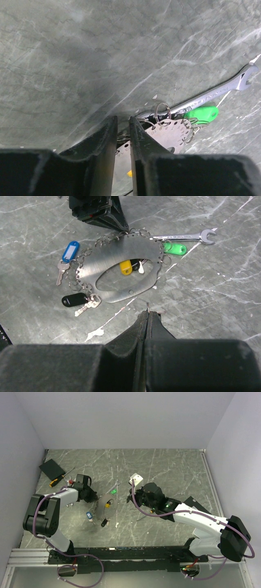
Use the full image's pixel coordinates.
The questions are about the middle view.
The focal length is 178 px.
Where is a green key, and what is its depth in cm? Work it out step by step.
Pixel: (175, 248)
Edge pixels: (163, 247), (186, 250)
Size in the image = √((186 - 163)² + (250 - 247)²) = 23 px
Physical size ≈ 4.4 cm
Depth = focal length · physical size / size in the image = 178 · 4.4 / 23 = 34.1 cm
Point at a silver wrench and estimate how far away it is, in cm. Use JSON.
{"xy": [183, 237], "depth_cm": 35.1}
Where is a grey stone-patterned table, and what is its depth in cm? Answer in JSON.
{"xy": [245, 297], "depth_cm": 31.8}
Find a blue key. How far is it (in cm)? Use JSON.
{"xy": [68, 252], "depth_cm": 34.5}
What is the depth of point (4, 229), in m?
0.371
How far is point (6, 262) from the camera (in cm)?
35.1
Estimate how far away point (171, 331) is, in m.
0.306
